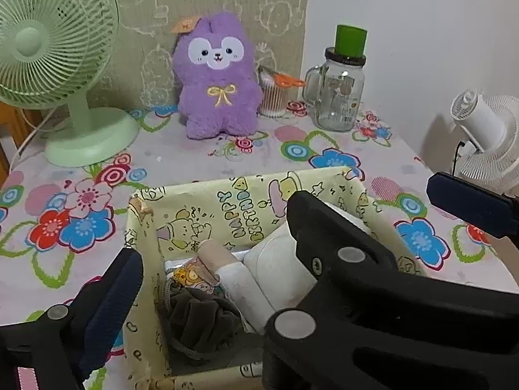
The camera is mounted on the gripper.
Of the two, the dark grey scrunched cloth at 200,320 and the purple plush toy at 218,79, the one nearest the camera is the dark grey scrunched cloth.
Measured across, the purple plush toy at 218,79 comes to 126 millimeters.
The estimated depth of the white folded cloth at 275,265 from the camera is 215 millimeters.
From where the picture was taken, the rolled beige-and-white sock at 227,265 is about 227 millimeters away.
